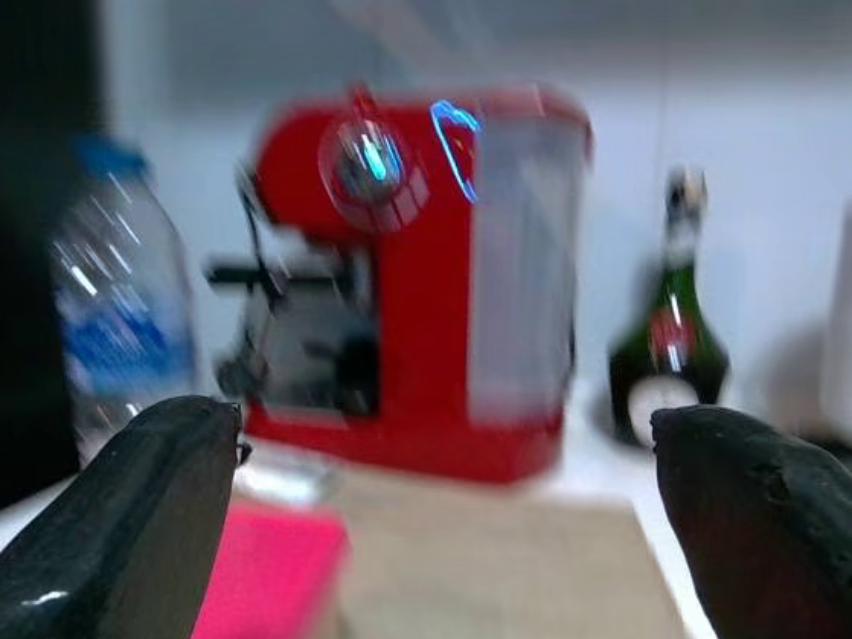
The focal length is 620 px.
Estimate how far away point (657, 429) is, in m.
0.102
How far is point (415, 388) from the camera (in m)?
0.439
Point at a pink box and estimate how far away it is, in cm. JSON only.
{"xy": [258, 603], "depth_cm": 17.9}
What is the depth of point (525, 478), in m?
0.439
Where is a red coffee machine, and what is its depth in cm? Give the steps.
Location: (418, 275)
Endpoints: (378, 466), (408, 95)
Size in the image = sqrt((408 - 378)^2 + (466 - 95)^2) = 372 px
True size ≈ 25.7 cm
Distance = focal length * true size / size in the image = 620 * 25.7 / 372 = 42.8 cm
